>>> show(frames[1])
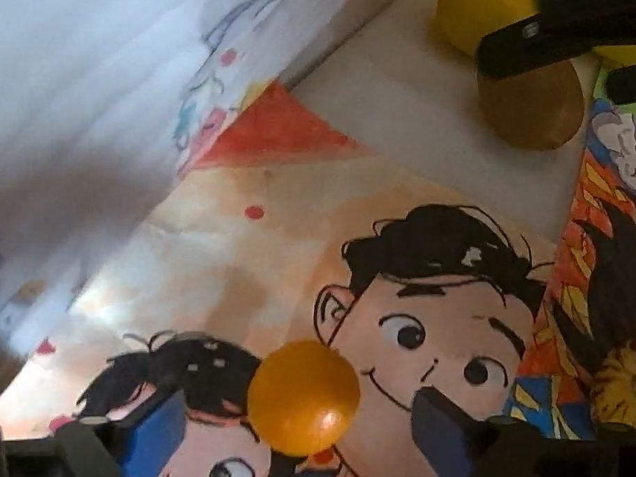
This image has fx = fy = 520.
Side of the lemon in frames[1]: right.
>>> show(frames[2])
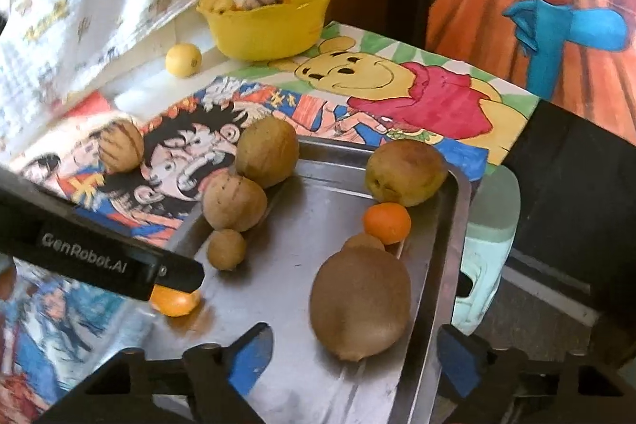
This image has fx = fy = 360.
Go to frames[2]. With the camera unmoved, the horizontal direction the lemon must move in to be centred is right.
